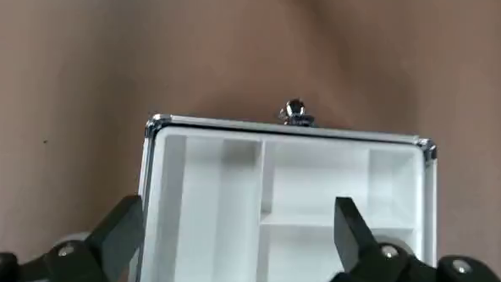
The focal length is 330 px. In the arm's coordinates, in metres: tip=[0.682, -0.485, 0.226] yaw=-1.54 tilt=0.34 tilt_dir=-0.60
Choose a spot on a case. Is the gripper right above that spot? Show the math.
Case: at (238, 194)
Where the gripper would land: (219, 174)
Error right in the image ≈ 0.017 m
Error up in the image ≈ -0.018 m
Image right, in the arm's axes = (cos(yaw), sin(yaw)) = (cos(-1.54), sin(-1.54)) = (0.031, -1.000)
Image up, in the arm's axes = (-sin(yaw), cos(yaw)) = (1.000, 0.031)
Move = error right × image right + error up × image up = 0.017 × (0.031, -1.000) + (-0.018) × (1.000, 0.031) = (-0.017, -0.018) m
Target = tip + move = (0.682, -0.485) + (-0.017, -0.018) = (0.665, -0.503) m
Distance to move = √((-0.017)² + (-0.018)²) = 0.025 m
Lined up (within 0.02 m)? 0.025 ≥ 0.02, so no
